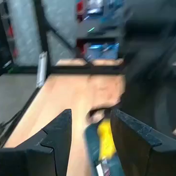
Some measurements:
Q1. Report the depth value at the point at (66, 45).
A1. 0.671 m

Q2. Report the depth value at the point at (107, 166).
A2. 0.334 m

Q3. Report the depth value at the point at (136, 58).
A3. 0.186 m

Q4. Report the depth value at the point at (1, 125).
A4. 0.407 m

